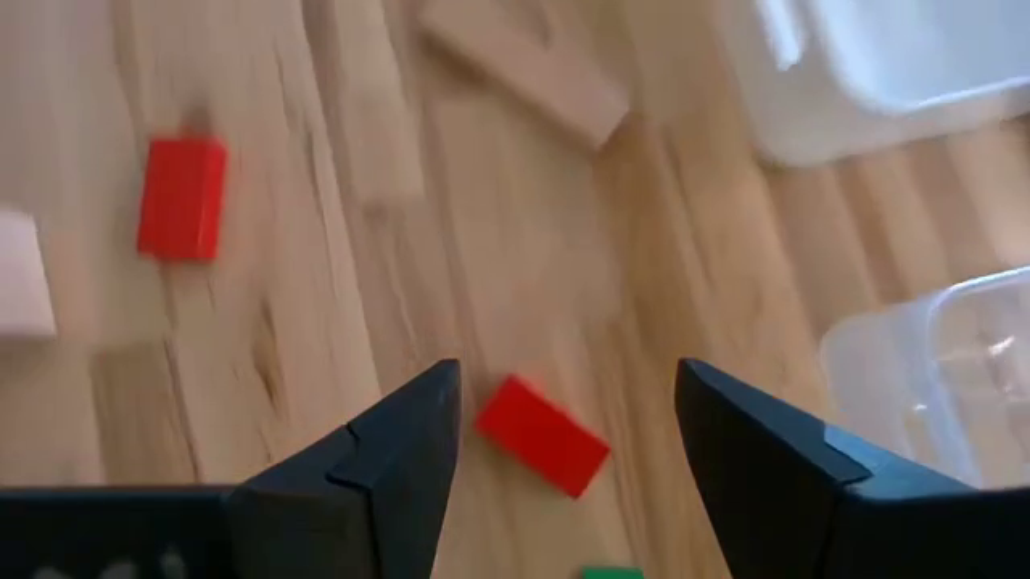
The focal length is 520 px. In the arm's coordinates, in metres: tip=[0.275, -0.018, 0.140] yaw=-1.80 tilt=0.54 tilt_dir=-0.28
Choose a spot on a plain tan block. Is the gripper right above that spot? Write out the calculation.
Plain tan block: at (26, 312)
Where the gripper would land: (536, 384)
Gap right in the picture ≈ -0.234 m
Gap up in the picture ≈ 0.032 m
Picture right, in the arm's axes = (cos(yaw), sin(yaw)) = (cos(-1.80), sin(-1.80)) = (-0.227, -0.974)
Picture up, in the arm's axes = (-sin(yaw), cos(yaw)) = (0.974, -0.227)
Move = gap right * picture right + gap up * picture up = -0.234 * (-0.227, -0.974) + 0.032 * (0.974, -0.227) = (0.084, 0.221) m
Target = tip + move = (0.275, -0.018) + (0.084, 0.221) = (0.359, 0.203) m
Length of the move = sqrt(0.084^2 + 0.221^2) = 0.236 m
Lined up (within 0.02 m)? 0.236 >= 0.02, so no
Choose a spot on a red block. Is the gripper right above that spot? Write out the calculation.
Red block: at (523, 423)
Where the gripper would land: (536, 384)
Gap right in the picture ≈ -0.006 m
Gap up in the picture ≈ -0.018 m
Picture right, in the arm's axes = (cos(yaw), sin(yaw)) = (cos(-1.80), sin(-1.80)) = (-0.227, -0.974)
Picture up, in the arm's axes = (-sin(yaw), cos(yaw)) = (0.974, -0.227)
Move = gap right * picture right + gap up * picture up = -0.006 * (-0.227, -0.974) + (-0.018) * (0.974, -0.227) = (-0.016, 0.010) m
Target = tip + move = (0.275, -0.018) + (-0.016, 0.010) = (0.259, -0.008) m
Length of the move = sqrt((-0.016)^2 + 0.010^2) = 0.019 m
Lined up (within 0.02 m)? 0.019 < 0.02, so yes
